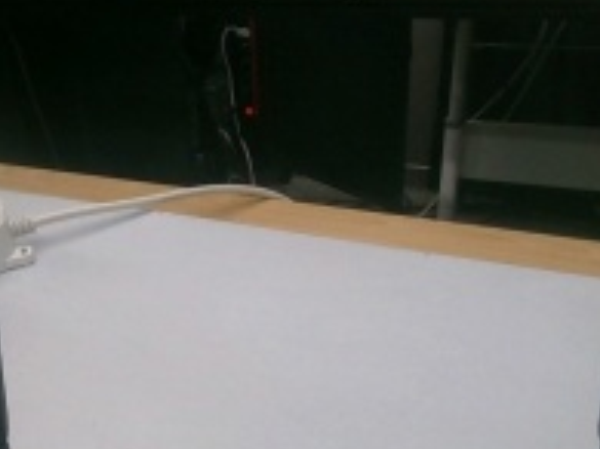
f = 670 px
Pixel 413,96 is at a depth of 199 cm.
Out of pixel 395,127 and pixel 364,226, the one further from the camera is pixel 395,127.
Pixel 275,186 lies at roughly 232 cm from the camera.
The distance from the camera to pixel 444,364 comes out to 33 cm.
Out of pixel 481,158 and pixel 90,312, closest to the camera is pixel 90,312.
The estimated distance from pixel 395,127 to pixel 275,186 is 47 cm.
The direct distance between pixel 364,226 and pixel 90,312 works out to 23 cm.
The 3D distance between pixel 481,158 and pixel 413,96 comes to 31 cm.
